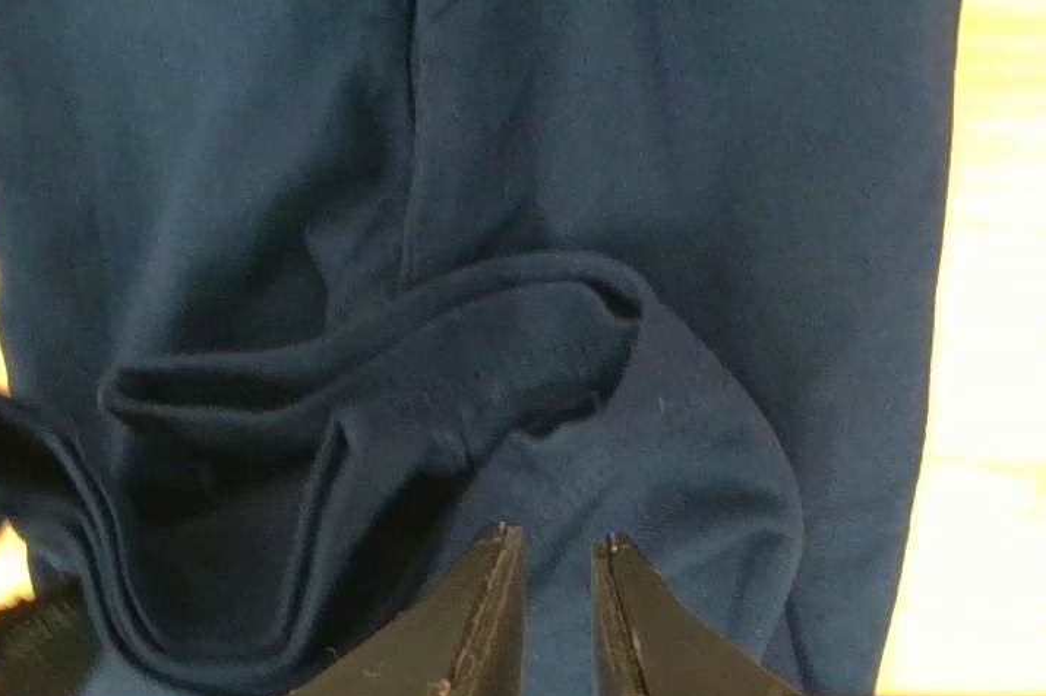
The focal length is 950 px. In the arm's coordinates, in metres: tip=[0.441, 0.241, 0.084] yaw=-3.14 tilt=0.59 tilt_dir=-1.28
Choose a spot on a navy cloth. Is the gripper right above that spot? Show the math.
Navy cloth: at (460, 190)
Going straight down, the gripper lands at: (588, 471)
Gap right in the image ≈ -0.028 m
Gap up in the image ≈ 0.051 m
Image right, in the arm's axes = (cos(yaw), sin(yaw)) = (cos(-3.14), sin(-3.14)) = (-1.000, -0.002)
Image up, in the arm's axes = (-sin(yaw), cos(yaw)) = (0.002, -1.000)
Move = gap right × image right + gap up × image up = -0.028 × (-1.000, -0.002) + 0.051 × (0.002, -1.000) = (0.028, -0.051) m
Goal = tip + move = (0.441, 0.241) + (0.028, -0.051) = (0.469, 0.190) m
Distance to move = √(0.028² + (-0.051)²) = 0.058 m
Lined up (within 0.02 m)? 0.058 ≥ 0.02, so no
